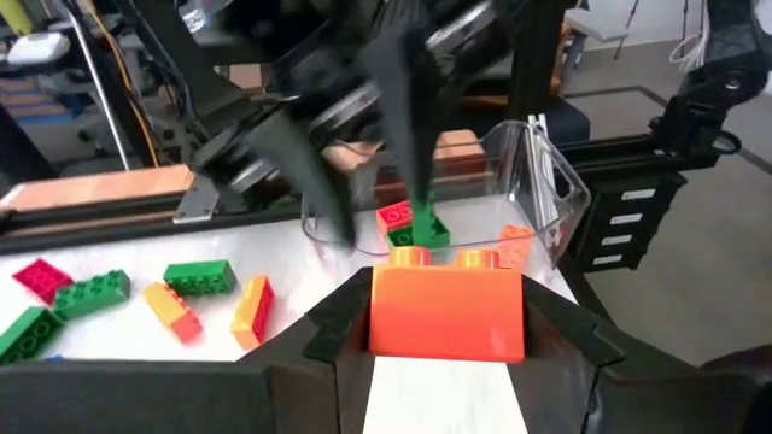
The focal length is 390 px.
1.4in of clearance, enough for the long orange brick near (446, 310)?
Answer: yes
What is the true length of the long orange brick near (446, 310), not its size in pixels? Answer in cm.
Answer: 3.2cm, roughly.
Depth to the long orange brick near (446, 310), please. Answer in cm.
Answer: About 8.0cm.
